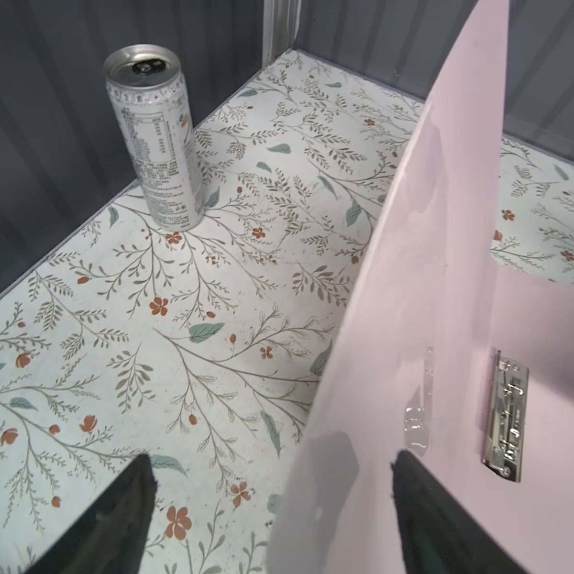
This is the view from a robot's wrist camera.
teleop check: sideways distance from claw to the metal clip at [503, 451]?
Right 7 inches.
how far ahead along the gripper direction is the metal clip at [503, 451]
4 inches.
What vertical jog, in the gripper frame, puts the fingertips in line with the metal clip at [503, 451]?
Down 5 inches.
